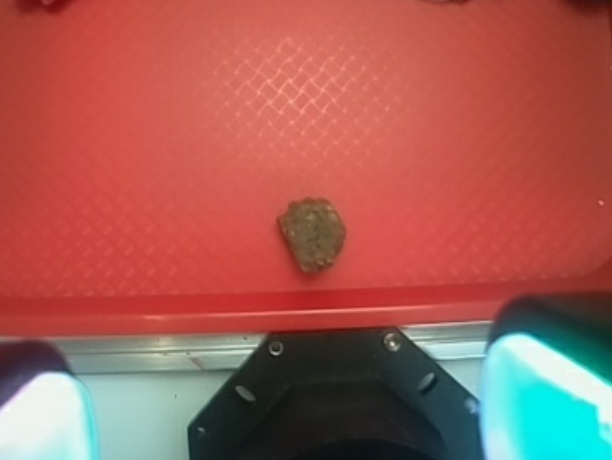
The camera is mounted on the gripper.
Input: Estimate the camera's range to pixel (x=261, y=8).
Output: ~28.9 cm
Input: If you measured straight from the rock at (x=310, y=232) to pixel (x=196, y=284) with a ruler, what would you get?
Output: ~7.0 cm
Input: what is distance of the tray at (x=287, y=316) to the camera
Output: ~27.8 cm
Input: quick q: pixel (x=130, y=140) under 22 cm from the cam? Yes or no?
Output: No
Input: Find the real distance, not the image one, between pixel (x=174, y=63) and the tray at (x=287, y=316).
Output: ~15.0 cm
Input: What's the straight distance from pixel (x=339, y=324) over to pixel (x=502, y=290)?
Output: ~9.1 cm
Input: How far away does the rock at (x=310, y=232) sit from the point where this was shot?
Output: ~26.8 cm
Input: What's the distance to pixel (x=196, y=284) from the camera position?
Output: ~28.9 cm
